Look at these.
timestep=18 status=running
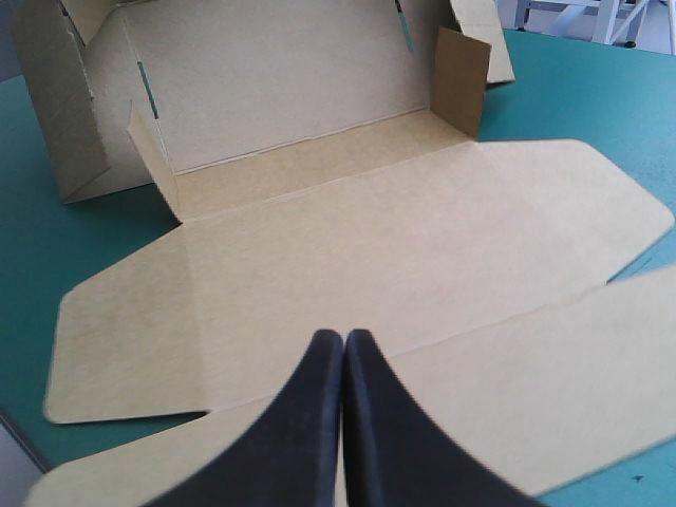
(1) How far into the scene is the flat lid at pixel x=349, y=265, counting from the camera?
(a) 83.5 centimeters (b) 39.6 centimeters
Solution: (b) 39.6 centimeters
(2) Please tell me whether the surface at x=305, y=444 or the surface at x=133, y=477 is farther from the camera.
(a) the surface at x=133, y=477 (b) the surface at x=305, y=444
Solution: (a) the surface at x=133, y=477
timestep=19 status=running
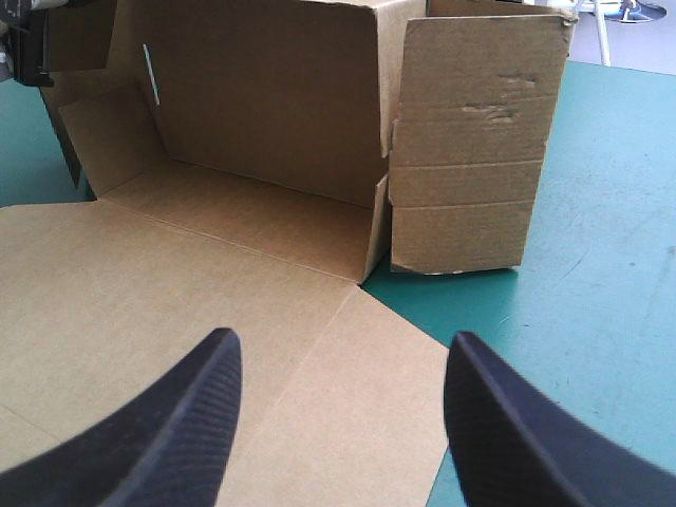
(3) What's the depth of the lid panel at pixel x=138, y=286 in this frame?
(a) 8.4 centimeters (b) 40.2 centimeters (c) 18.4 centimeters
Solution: (b) 40.2 centimeters
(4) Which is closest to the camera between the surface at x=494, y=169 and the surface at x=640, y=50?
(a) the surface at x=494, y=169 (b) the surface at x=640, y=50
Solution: (a) the surface at x=494, y=169
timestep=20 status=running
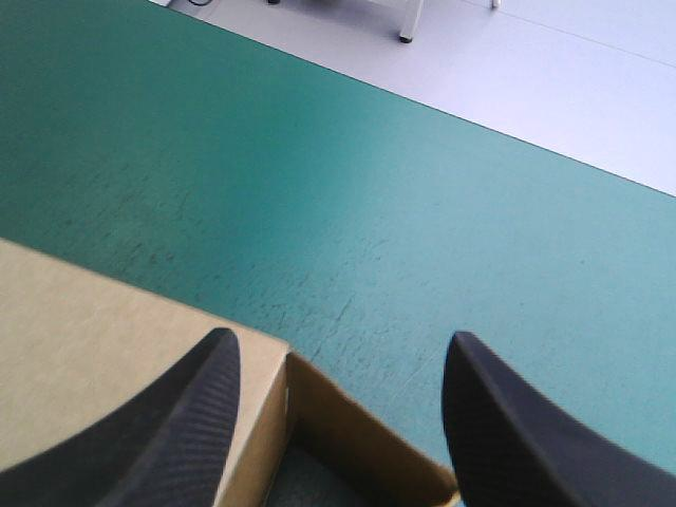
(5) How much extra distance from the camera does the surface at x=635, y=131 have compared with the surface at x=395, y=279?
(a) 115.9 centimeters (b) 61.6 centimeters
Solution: (a) 115.9 centimeters
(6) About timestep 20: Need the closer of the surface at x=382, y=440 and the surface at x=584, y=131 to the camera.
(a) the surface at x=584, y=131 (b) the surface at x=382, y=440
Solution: (b) the surface at x=382, y=440
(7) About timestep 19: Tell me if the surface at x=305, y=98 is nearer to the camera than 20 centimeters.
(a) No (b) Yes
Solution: (a) No
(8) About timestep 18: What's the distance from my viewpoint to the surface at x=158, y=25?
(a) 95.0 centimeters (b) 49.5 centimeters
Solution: (b) 49.5 centimeters
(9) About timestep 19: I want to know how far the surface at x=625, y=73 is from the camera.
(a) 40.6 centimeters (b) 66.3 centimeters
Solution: (b) 66.3 centimeters
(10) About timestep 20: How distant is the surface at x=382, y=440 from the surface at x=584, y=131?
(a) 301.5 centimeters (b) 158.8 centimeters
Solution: (b) 158.8 centimeters
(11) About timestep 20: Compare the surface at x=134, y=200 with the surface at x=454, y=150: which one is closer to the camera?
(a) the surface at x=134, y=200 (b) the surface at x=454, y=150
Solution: (a) the surface at x=134, y=200
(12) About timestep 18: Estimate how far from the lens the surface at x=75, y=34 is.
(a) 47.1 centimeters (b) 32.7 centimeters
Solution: (a) 47.1 centimeters
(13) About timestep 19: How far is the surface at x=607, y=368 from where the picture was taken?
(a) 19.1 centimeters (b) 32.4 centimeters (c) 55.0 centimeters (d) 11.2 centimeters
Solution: (b) 32.4 centimeters
